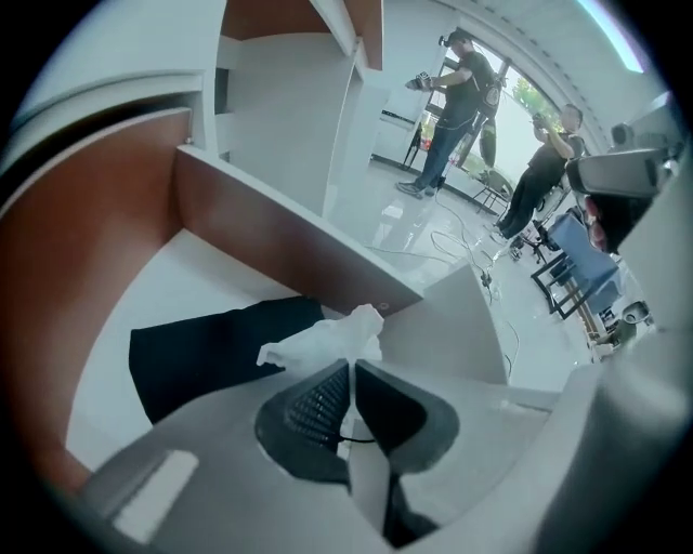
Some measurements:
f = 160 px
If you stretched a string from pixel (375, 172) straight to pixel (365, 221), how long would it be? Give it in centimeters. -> 113.9 cm
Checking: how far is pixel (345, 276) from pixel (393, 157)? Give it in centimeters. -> 268.6 cm
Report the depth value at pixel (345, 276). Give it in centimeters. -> 14.6 cm
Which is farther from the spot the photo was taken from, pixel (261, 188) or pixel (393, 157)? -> Pixel (393, 157)
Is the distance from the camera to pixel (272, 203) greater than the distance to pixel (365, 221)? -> No
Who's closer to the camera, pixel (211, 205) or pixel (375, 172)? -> Pixel (211, 205)
